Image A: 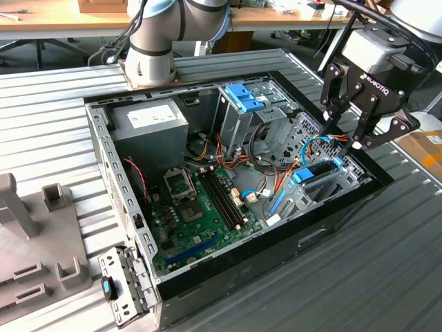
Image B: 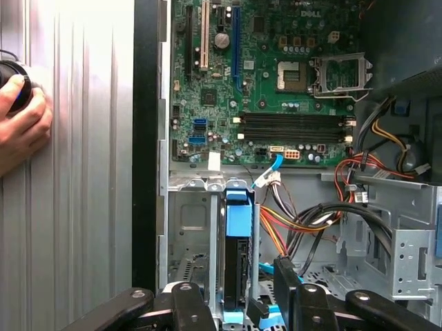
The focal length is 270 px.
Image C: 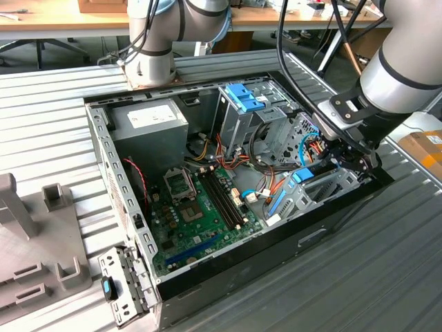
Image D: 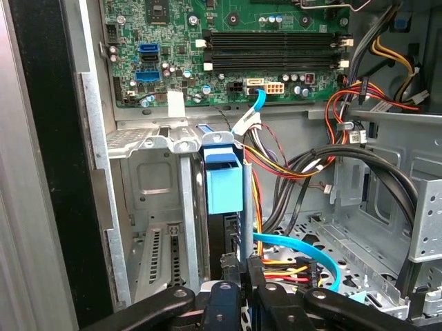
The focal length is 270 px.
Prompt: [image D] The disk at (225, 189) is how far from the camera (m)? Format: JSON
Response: {"answer_m": 0.160}

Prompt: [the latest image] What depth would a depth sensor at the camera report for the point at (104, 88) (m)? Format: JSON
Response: {"answer_m": 0.243}

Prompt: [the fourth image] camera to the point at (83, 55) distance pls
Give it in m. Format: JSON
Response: {"answer_m": 0.120}

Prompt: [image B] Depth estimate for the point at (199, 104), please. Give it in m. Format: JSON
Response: {"answer_m": 0.373}

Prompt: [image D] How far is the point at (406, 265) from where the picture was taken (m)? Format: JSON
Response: {"answer_m": 0.221}

